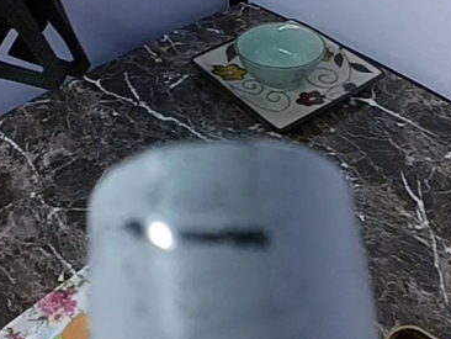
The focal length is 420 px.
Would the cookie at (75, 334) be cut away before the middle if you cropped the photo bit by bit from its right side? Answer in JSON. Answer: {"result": "no"}
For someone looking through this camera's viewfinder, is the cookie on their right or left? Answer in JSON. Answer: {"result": "left"}
